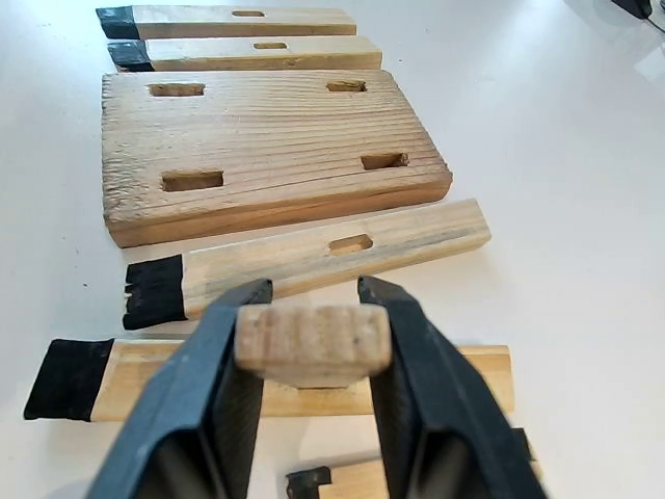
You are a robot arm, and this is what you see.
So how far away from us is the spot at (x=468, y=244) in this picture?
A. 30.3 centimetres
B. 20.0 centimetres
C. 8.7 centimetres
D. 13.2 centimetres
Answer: B.
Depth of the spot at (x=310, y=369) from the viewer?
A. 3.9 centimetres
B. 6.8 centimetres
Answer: B.
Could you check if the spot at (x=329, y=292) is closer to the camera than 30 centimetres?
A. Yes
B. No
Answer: A.
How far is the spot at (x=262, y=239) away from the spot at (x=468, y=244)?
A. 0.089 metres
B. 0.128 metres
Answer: B.
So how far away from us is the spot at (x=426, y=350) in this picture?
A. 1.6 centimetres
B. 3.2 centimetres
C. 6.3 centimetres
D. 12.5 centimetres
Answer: C.
